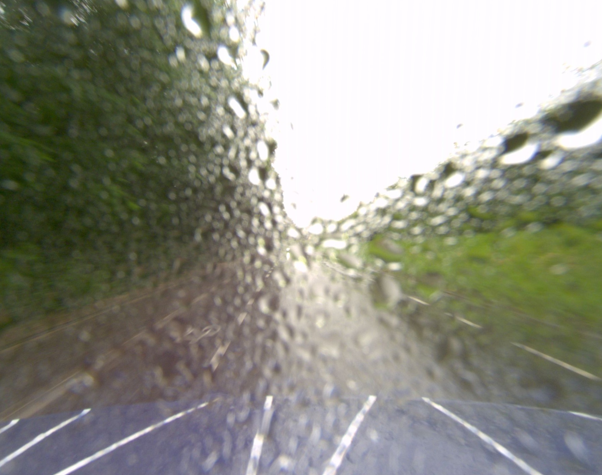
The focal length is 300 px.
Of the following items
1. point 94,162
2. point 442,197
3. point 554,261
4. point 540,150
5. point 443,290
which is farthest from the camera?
point 442,197

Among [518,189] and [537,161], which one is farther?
[518,189]

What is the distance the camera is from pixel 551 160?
9.93m

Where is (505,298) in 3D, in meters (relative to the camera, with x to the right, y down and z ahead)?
(4.54, 1.38, 7.37)

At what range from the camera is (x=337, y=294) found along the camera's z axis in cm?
973

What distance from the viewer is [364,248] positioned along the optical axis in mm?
27650

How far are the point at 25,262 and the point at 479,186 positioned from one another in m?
14.9

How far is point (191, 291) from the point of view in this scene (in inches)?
371

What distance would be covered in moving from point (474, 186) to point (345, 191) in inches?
747

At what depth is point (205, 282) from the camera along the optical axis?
11.4m

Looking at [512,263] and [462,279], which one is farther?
[462,279]

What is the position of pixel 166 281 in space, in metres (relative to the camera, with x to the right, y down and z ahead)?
(-5.24, 1.71, 11.22)

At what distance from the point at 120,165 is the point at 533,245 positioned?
10429 millimetres

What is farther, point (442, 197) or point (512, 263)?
point (442, 197)

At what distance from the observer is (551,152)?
1036cm

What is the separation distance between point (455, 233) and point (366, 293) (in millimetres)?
8416

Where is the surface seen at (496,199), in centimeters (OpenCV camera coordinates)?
(808, -158, 1379)

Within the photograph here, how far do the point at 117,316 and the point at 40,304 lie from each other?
1.56 meters

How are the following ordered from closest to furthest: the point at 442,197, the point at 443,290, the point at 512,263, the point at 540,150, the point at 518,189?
the point at 512,263
the point at 443,290
the point at 540,150
the point at 518,189
the point at 442,197

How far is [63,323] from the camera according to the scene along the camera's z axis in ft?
18.1

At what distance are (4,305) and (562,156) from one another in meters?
13.7

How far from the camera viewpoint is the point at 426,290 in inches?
420

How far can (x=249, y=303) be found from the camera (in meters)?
8.34
